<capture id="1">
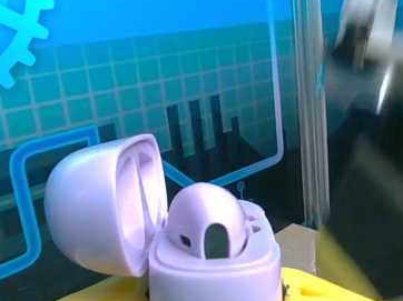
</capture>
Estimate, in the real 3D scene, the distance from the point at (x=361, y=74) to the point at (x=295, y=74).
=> Around 0.642 metres
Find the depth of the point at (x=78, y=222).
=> Around 0.068 metres
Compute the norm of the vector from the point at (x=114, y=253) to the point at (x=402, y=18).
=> Around 0.732 metres
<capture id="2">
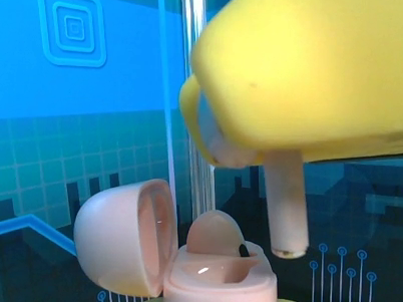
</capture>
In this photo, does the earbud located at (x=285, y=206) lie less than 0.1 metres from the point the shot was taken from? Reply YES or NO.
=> YES
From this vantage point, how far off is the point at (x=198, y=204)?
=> Around 0.867 metres
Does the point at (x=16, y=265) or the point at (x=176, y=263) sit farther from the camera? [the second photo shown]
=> The point at (x=16, y=265)
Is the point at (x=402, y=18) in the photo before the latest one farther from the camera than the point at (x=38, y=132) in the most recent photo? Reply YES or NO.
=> YES
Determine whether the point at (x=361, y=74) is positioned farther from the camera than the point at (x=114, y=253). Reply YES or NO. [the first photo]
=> YES
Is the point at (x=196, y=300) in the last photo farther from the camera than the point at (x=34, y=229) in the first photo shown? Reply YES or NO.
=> NO
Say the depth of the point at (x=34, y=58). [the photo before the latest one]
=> Around 0.518 metres
